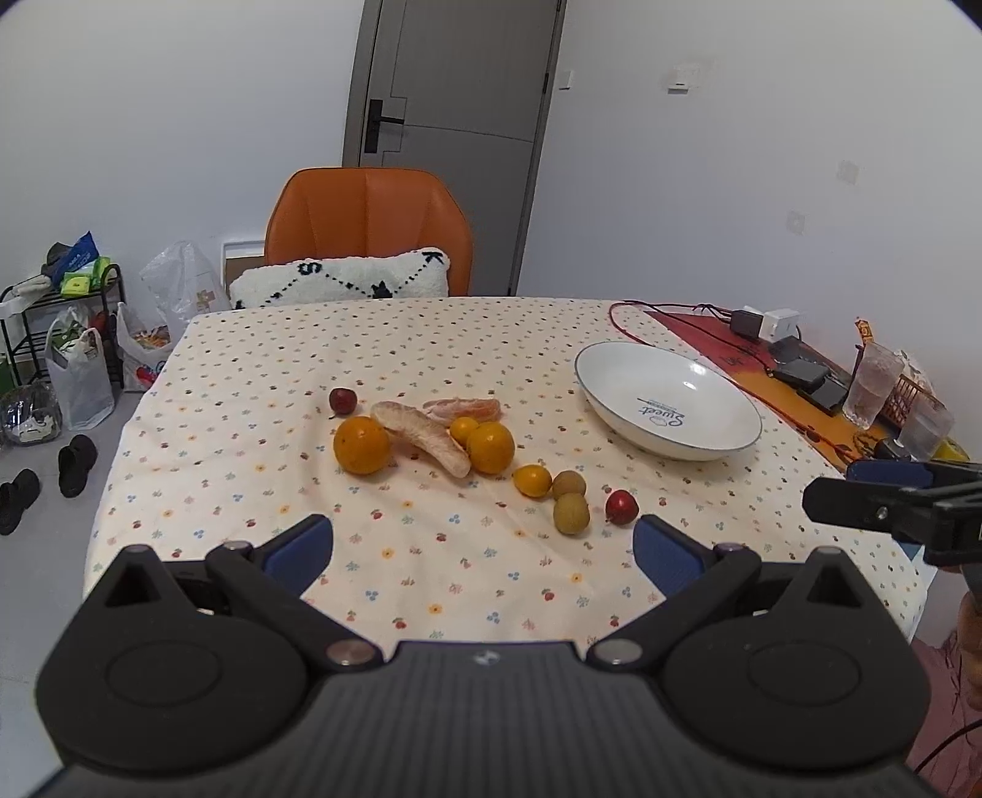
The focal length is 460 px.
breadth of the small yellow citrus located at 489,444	3.5 cm
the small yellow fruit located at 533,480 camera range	33.2 cm
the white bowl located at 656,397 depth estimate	49.3 cm
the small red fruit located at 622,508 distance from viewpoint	31.7 cm
